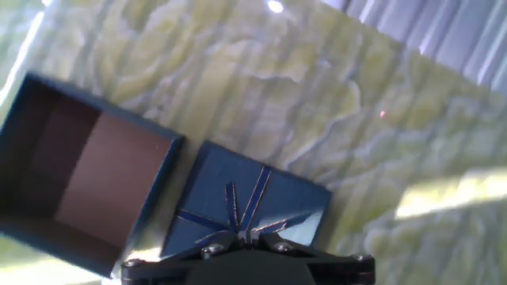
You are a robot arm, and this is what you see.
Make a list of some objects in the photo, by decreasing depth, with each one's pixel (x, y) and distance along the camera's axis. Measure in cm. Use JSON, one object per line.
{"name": "open blue box", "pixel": [82, 175], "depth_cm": 40.7}
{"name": "open blue box", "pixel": [225, 190], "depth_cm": 39.0}

